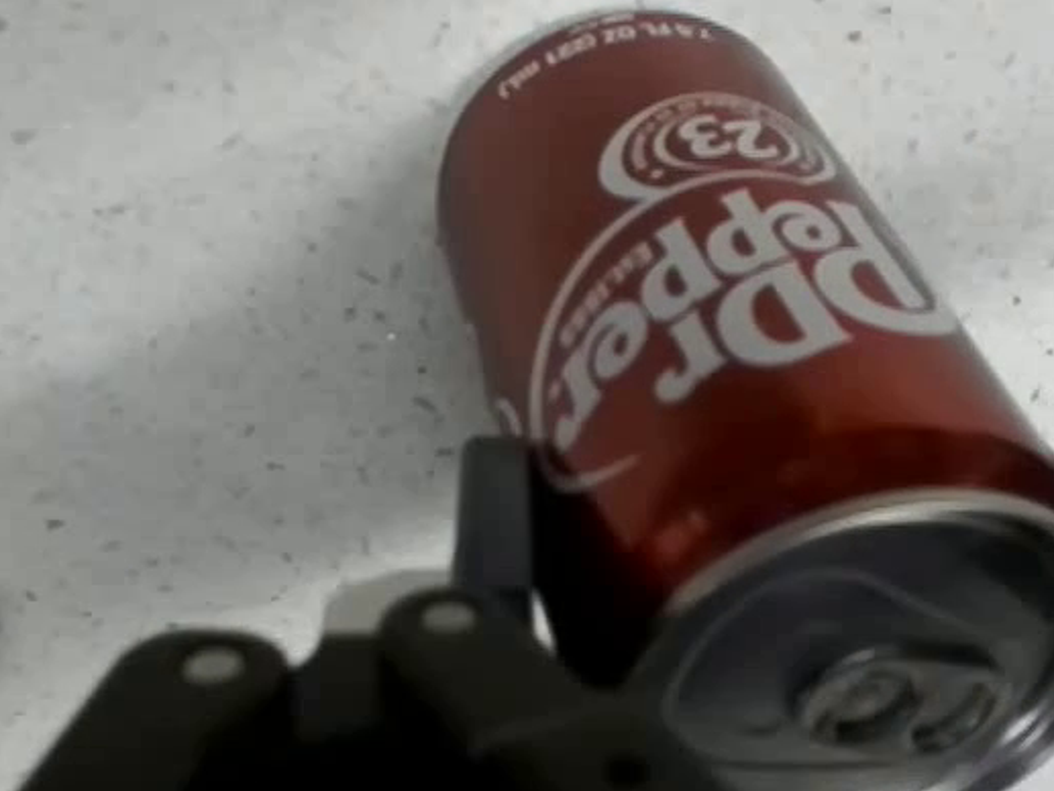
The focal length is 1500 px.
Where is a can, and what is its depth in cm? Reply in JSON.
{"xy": [828, 573], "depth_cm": 13.6}
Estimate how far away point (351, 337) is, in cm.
23.6
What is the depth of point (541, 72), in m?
0.202
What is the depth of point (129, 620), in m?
0.264
